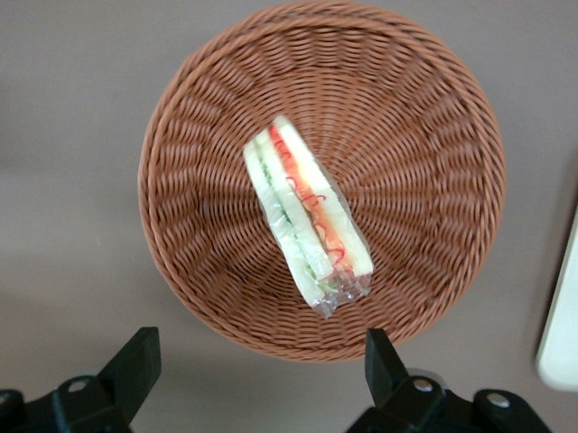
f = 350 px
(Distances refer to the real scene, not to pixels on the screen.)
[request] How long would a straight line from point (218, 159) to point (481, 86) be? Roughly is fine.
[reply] around 24 cm
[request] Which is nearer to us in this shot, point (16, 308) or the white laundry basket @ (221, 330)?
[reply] white laundry basket not visible
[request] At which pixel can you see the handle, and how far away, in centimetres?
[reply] not visible
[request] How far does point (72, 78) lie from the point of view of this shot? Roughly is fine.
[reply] around 31 cm
